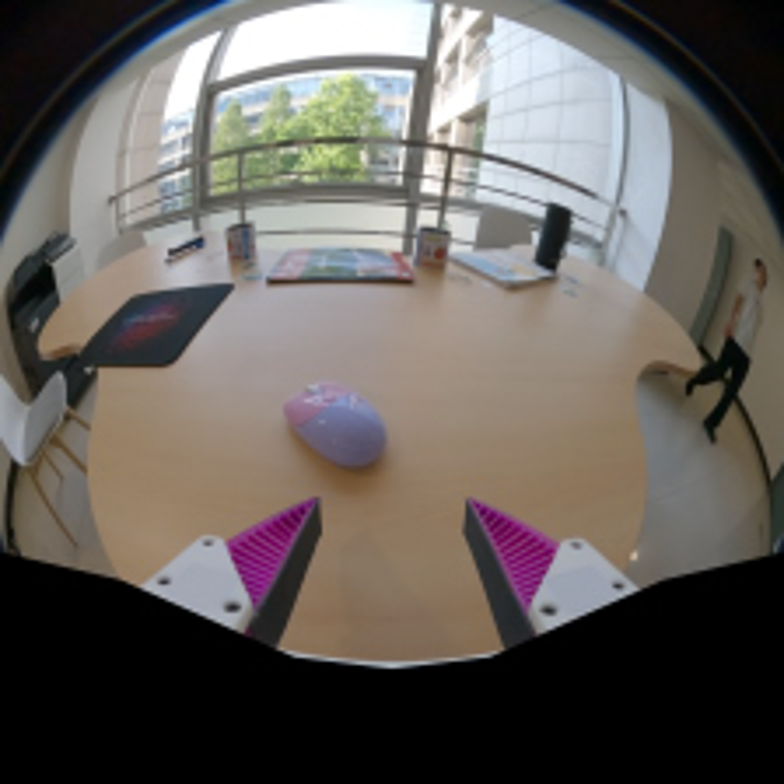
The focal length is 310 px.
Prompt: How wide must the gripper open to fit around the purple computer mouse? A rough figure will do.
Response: approximately 6 cm

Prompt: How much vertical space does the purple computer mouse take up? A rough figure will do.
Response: approximately 4 cm

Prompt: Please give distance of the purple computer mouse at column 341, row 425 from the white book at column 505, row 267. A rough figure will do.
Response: approximately 62 cm

